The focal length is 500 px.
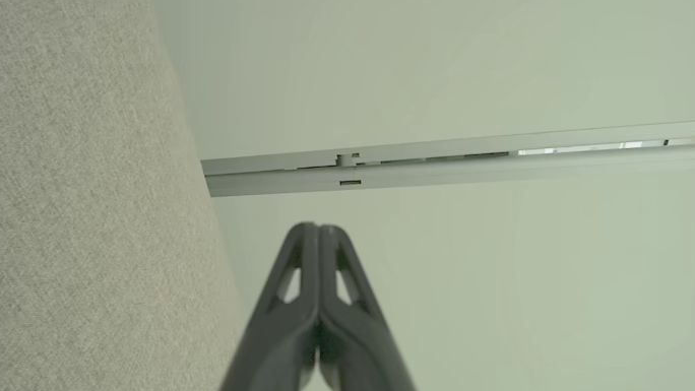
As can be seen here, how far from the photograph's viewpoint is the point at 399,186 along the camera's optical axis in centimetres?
78.7

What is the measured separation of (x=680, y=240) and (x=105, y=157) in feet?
2.989

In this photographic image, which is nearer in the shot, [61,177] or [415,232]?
[61,177]

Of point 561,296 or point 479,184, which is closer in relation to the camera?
point 479,184

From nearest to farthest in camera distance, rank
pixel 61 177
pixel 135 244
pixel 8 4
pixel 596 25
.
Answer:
1. pixel 8 4
2. pixel 61 177
3. pixel 135 244
4. pixel 596 25

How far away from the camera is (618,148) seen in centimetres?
77.7

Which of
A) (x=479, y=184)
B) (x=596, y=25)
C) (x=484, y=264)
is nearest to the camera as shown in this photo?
(x=596, y=25)

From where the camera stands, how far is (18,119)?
0.188 m

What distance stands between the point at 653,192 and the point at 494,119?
29.8 cm

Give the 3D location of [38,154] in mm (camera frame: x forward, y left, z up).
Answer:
(199, 131, 18)

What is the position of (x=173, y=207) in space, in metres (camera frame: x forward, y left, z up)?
(0.336, 0.121, -0.008)

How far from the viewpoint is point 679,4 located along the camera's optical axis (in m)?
0.648

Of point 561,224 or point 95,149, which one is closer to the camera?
point 95,149

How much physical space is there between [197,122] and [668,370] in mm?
1028

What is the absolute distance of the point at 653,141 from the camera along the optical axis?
2.528 ft

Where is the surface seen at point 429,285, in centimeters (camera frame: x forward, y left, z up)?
(89.9, -14.7, -16.3)

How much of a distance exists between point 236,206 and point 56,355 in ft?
2.003

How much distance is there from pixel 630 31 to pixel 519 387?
0.729m

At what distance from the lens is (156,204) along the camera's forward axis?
30.8 cm

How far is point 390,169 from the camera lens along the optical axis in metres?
0.771

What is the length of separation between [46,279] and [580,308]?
0.938 m

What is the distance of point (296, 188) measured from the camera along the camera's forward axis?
2.578 feet

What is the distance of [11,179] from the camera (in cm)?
18.2
